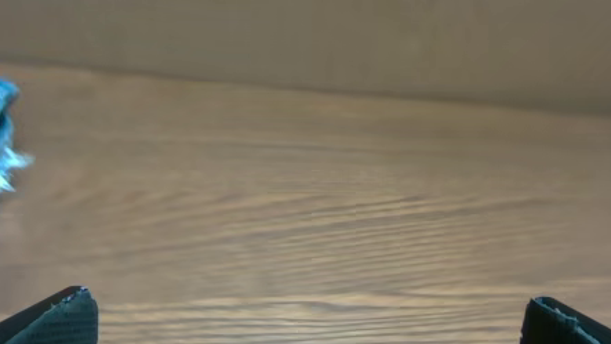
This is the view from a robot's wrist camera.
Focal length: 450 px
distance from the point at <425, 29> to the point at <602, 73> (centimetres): 37.4
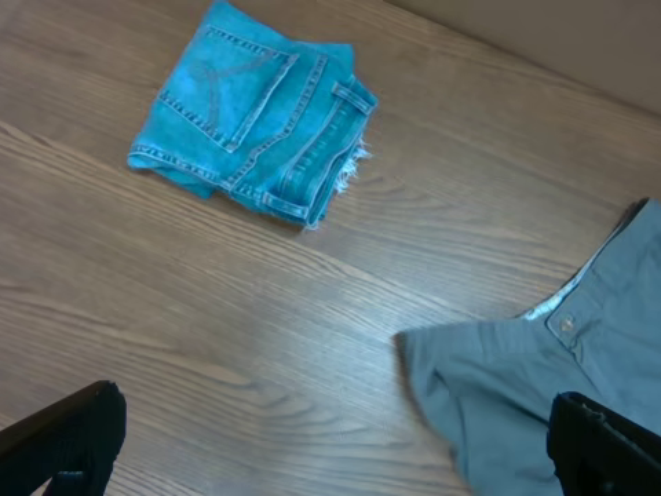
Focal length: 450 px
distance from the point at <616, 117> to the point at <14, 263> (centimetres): 78.9
